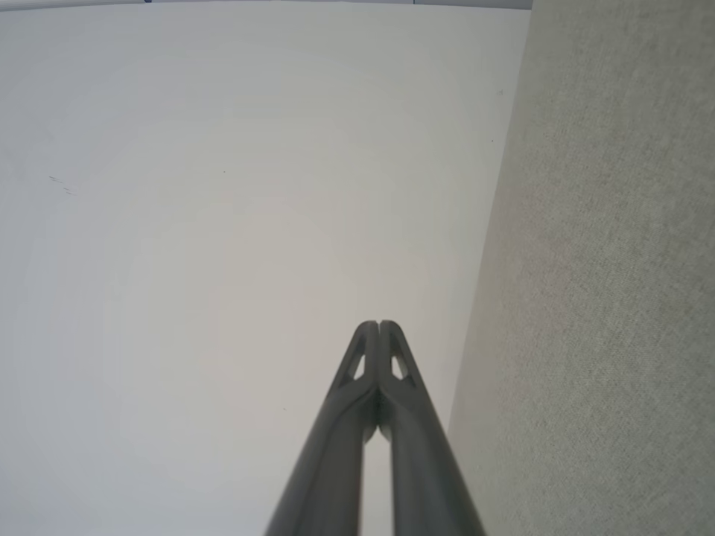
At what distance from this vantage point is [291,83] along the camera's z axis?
1.729ft

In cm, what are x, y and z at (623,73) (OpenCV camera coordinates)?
(13.7, -10.1, 18.0)

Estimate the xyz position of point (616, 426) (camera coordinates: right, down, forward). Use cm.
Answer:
(13.3, 8.2, 18.0)

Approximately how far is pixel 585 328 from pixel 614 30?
16.5 cm

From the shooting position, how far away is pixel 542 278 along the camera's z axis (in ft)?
0.838

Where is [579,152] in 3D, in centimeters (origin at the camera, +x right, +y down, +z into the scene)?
(13.5, -7.1, 21.7)

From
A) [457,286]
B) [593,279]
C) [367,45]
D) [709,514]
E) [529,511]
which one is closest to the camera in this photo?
[709,514]

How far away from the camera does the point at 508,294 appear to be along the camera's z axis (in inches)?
12.67

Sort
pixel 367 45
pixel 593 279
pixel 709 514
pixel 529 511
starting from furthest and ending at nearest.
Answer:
pixel 367 45
pixel 529 511
pixel 593 279
pixel 709 514

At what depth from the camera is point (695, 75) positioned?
13.7 cm

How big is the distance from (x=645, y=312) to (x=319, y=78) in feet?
1.635

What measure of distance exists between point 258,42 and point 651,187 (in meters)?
0.518

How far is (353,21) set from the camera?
1.607ft

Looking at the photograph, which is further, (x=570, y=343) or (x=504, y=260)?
(x=504, y=260)

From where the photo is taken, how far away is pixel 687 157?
0.142 metres

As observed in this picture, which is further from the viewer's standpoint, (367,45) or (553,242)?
(367,45)

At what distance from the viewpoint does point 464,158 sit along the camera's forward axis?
0.560 metres

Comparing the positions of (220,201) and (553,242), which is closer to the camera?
(553,242)

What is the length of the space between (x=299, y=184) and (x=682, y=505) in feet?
1.817

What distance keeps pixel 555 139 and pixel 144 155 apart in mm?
562

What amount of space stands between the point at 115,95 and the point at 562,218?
60.2 cm

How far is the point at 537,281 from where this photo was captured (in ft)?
0.868

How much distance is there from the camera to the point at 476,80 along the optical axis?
50.9cm
